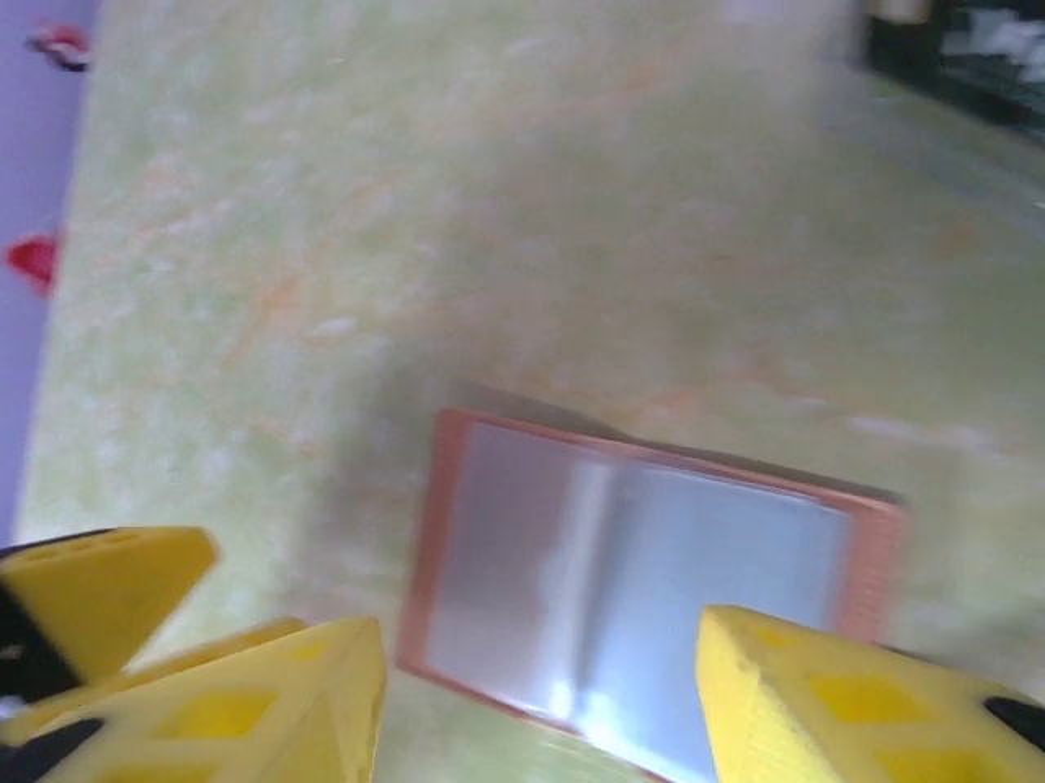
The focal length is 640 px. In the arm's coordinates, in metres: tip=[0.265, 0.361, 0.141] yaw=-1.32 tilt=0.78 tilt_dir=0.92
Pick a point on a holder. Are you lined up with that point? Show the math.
Holder: pixel (637, 588)
Spot straight below the gripper: (743, 557)
Gap right in the image ~ -0.035 m
Gap up in the image ~ -0.011 m
Image right, in the arm's axes = (cos(yaw), sin(yaw)) = (cos(-1.32), sin(-1.32)) = (0.248, -0.969)
Image up, in the arm's axes = (-sin(yaw), cos(yaw)) = (0.969, 0.248)
Move = gap right * image right + gap up * image up = -0.035 * (0.248, -0.969) + (-0.011) * (0.969, 0.248) = (-0.019, 0.031) m
Target = tip + move = (0.265, 0.361) + (-0.019, 0.031) = (0.246, 0.392) m
Length of the move = sqrt((-0.019)**2 + 0.031**2) = 0.036 m
Lined up (within 0.02 m)? 0.036 >= 0.02, so no
